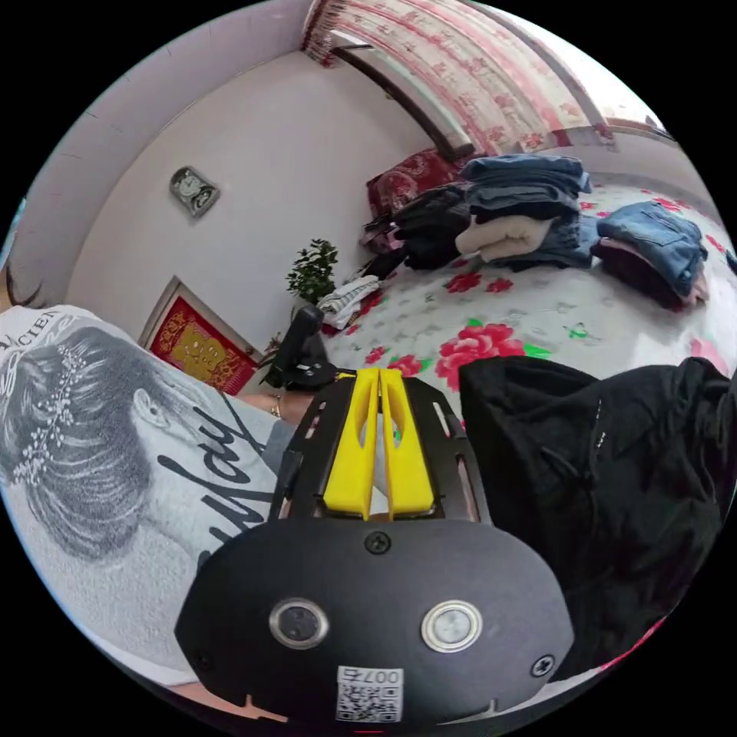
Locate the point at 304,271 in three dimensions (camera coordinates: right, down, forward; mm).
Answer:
(-455, -717, 1352)

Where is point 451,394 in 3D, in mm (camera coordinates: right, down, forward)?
(188, 46, 479)

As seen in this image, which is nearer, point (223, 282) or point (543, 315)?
point (543, 315)

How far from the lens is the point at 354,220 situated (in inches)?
63.41

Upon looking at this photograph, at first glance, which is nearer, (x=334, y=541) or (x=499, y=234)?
(x=334, y=541)

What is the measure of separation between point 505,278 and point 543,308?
0.743 ft

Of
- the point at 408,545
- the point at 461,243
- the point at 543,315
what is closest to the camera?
the point at 408,545

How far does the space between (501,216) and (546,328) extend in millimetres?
415

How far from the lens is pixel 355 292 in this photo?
3.672 feet

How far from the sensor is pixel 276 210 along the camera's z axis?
54.29 inches

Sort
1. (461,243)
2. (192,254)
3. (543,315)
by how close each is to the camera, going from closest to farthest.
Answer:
(543,315) → (461,243) → (192,254)

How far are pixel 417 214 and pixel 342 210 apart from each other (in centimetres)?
113.5

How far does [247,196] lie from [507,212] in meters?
1.891

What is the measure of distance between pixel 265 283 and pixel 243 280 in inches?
7.57

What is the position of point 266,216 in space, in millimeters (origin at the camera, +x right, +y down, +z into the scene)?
(-860, -1310, 1367)

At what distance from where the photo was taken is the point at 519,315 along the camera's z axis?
48.3cm

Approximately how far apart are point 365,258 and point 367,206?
1.605 feet

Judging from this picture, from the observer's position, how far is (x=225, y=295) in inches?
59.79

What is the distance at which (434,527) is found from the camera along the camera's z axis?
0.046 metres

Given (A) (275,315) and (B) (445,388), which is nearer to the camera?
(B) (445,388)

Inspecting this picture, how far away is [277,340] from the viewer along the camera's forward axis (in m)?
1.792

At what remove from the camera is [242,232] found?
1.359 meters

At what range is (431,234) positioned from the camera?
2.716 feet
